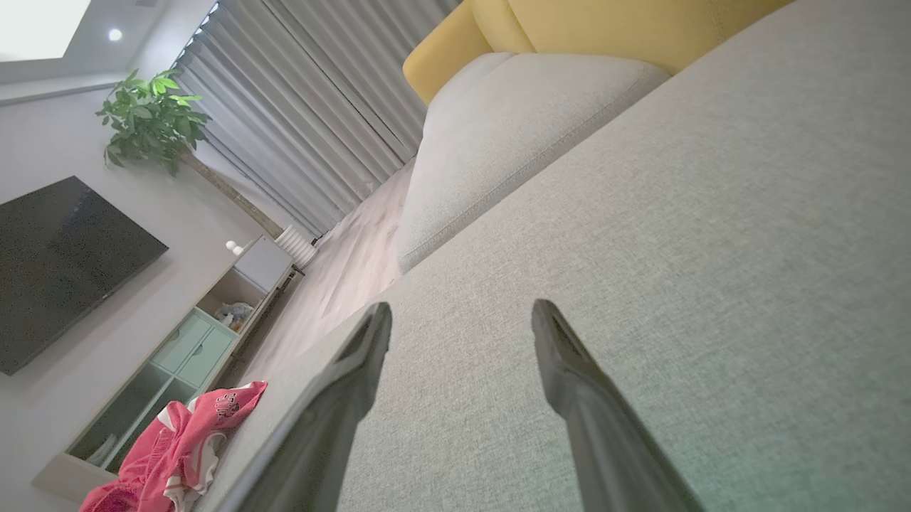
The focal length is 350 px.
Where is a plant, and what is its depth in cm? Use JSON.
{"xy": [150, 114], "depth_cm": 254.3}
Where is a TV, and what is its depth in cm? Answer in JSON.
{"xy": [77, 249], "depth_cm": 198.1}
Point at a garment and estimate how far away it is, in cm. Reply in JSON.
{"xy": [169, 463], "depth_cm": 40.2}
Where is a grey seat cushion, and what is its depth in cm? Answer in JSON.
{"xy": [539, 104], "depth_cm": 62.3}
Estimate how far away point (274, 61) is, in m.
3.16
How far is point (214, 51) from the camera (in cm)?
309.8
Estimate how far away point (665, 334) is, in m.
0.17
